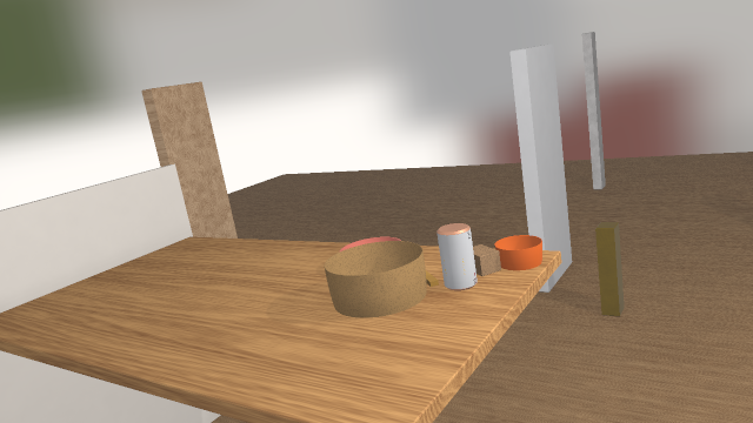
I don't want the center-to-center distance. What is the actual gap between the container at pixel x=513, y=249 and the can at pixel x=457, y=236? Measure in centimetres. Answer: About 7.4 centimetres.
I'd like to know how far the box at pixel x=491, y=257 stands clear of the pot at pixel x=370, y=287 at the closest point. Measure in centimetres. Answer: About 10.8 centimetres.
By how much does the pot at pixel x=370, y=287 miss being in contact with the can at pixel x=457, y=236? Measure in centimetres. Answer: About 3.3 centimetres.
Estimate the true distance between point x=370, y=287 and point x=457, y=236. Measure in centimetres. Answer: About 19.6 centimetres.
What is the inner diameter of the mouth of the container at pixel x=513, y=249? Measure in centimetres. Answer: About 9.6 centimetres.
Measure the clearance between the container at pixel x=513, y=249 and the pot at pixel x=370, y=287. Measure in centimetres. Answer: About 16.5 centimetres.
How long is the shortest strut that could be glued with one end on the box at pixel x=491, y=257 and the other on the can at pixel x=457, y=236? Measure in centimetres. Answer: About 2.2 centimetres.
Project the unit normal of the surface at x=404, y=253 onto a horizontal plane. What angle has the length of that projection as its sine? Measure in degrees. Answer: About 89 degrees.
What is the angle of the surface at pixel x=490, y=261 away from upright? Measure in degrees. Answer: About 1 degree.
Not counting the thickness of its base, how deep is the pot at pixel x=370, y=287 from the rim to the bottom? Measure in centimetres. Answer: About 8.0 centimetres.
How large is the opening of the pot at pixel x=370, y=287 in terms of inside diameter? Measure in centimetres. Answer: About 19.7 centimetres.
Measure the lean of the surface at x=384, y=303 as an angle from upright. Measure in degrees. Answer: About 5 degrees.
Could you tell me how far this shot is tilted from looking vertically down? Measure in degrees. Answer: About 76 degrees.
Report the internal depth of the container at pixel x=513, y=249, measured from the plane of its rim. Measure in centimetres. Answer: About 4.4 centimetres.
